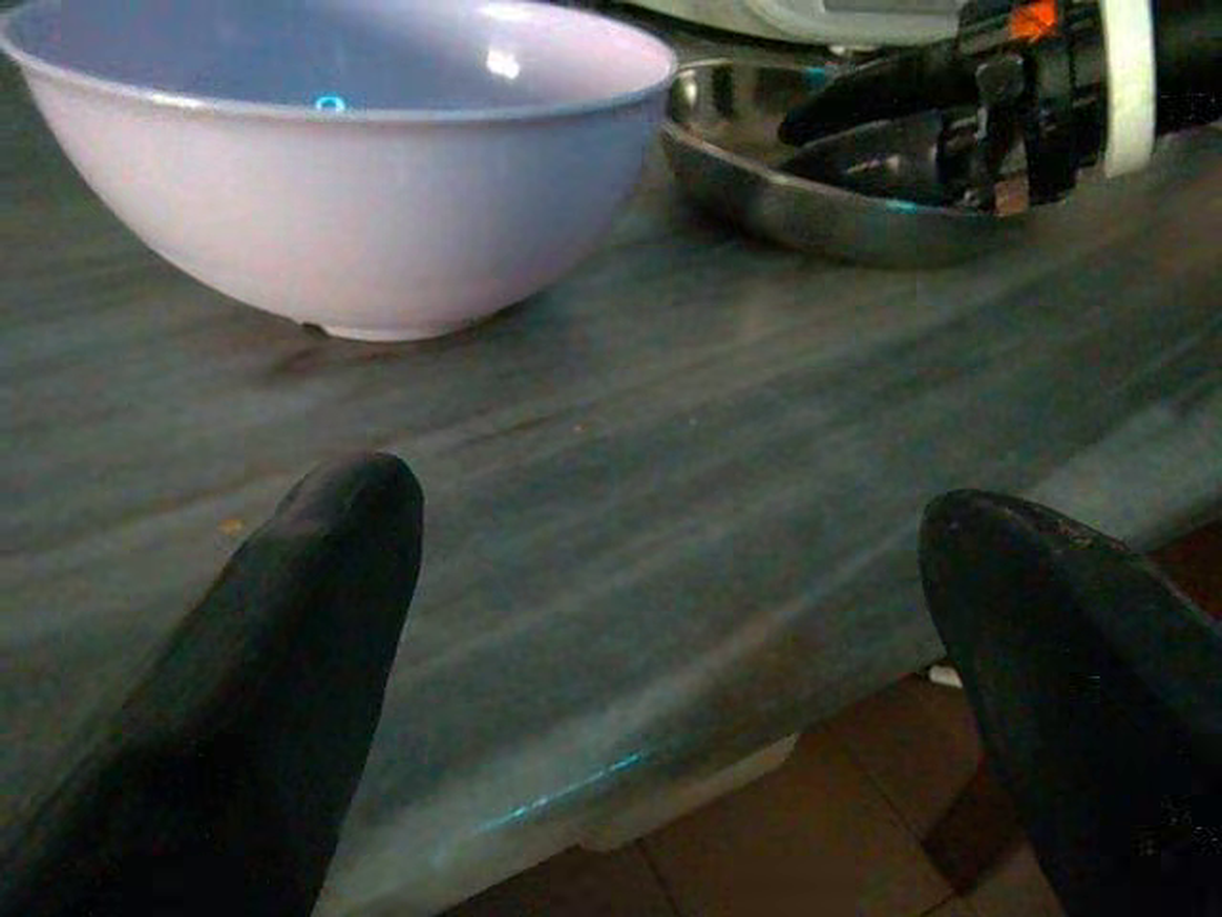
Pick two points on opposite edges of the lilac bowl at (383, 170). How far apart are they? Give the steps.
Physical span ≈ 12.5 cm
Endpoints: (77, 170), (640, 170)
Span in the image = 640 - 77 = 563 px
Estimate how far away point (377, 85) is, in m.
0.249
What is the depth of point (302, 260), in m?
0.163
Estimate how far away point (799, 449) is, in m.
0.197
